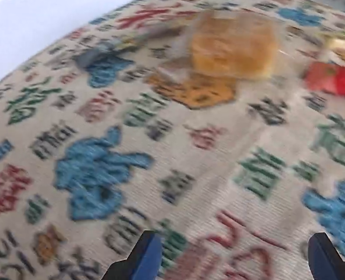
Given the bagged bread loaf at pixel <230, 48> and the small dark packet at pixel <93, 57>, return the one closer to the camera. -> bagged bread loaf
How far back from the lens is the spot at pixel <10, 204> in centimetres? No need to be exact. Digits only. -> 18
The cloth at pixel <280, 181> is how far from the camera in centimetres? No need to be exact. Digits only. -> 17
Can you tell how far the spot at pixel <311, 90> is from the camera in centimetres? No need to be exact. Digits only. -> 23
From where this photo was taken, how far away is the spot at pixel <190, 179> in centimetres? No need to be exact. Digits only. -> 18
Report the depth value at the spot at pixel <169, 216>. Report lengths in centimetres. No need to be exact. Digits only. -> 16
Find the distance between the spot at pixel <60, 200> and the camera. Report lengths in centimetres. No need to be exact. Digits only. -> 18
